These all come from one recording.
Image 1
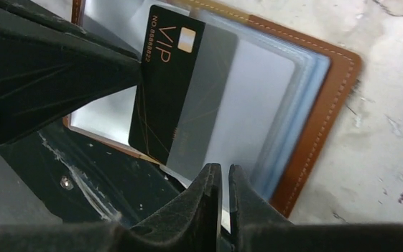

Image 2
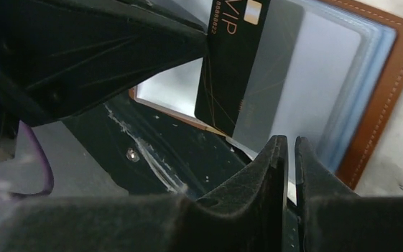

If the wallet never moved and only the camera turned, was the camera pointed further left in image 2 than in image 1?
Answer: yes
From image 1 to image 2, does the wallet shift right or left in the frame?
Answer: right
